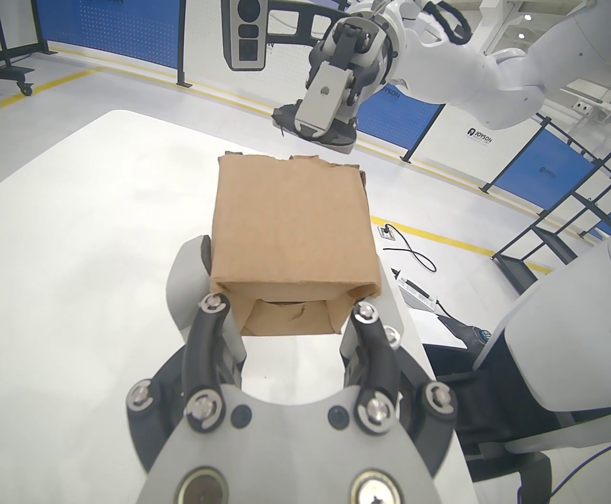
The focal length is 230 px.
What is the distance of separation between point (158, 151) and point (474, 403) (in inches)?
36.38

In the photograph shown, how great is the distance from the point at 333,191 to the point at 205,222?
26.3cm

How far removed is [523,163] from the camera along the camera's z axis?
3.001m

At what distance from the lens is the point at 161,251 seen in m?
0.277

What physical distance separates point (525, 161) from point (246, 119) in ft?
12.540

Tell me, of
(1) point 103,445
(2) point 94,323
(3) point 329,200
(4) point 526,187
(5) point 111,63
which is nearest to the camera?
(3) point 329,200

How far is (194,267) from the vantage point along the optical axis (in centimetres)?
9.5

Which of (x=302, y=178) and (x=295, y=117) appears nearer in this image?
(x=302, y=178)

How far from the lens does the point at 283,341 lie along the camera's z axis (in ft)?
0.832

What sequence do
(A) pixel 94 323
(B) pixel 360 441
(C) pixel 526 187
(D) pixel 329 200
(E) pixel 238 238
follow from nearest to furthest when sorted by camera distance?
1. (B) pixel 360 441
2. (E) pixel 238 238
3. (D) pixel 329 200
4. (A) pixel 94 323
5. (C) pixel 526 187

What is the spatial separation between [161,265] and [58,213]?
146 millimetres

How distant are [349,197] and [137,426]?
124 millimetres

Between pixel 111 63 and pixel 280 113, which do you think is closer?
pixel 280 113

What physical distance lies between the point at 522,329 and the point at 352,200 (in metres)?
0.423

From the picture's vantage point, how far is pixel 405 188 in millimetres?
2422

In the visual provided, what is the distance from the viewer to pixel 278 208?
0.107 metres

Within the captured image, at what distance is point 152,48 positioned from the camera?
220.6 centimetres

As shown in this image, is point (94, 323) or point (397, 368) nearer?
point (397, 368)

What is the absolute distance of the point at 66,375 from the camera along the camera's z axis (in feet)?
0.542

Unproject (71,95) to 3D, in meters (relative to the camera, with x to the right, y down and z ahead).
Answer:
(-1.749, -1.282, 1.637)

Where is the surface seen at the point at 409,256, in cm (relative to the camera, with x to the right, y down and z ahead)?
(83.2, 0.1, 159.7)

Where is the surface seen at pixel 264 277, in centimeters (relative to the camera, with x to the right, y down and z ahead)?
(-1.1, 0.8, 8.9)

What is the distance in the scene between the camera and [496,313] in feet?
4.815
